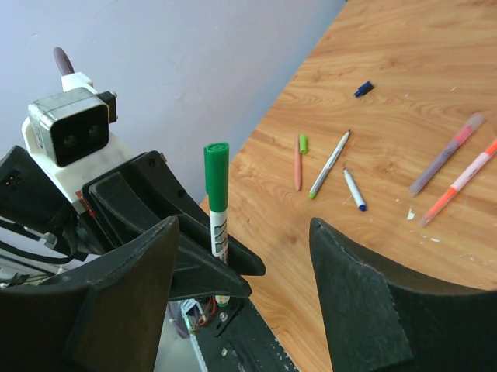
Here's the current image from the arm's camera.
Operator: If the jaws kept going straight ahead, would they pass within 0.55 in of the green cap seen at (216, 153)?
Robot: nope
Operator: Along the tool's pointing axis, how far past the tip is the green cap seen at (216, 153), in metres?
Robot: 0.03 m
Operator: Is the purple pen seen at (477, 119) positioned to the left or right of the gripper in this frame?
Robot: right
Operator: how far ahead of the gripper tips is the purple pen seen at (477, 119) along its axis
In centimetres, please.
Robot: 20 cm
